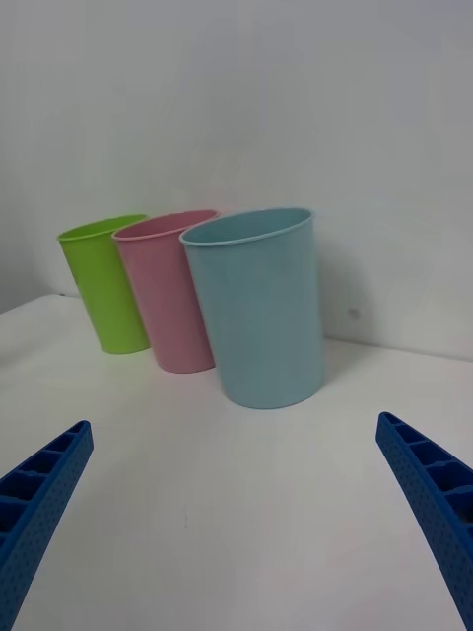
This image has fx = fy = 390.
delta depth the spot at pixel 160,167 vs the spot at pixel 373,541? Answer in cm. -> approx. 36.0 cm
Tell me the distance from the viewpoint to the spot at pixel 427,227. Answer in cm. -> approx. 46.6 cm
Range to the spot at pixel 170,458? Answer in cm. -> approx. 44.8 cm
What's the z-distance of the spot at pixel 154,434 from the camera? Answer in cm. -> approx. 49.4 cm
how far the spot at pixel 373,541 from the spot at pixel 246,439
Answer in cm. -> approx. 17.7 cm
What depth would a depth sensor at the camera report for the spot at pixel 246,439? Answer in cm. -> approx. 45.5 cm
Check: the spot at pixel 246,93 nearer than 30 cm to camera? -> no
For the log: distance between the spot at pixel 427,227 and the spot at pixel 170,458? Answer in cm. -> approx. 41.2 cm
